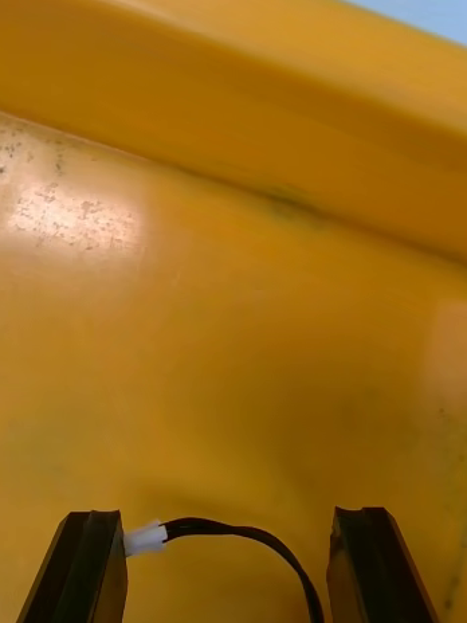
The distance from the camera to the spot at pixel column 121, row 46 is 0.090 metres.
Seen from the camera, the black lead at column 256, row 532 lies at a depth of 0.148 metres.
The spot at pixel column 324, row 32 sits 0.083 metres from the camera.
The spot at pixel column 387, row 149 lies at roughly 0.101 metres from the camera.
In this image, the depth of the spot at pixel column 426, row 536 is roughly 0.154 metres.
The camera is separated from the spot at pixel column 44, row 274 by 0.141 metres.
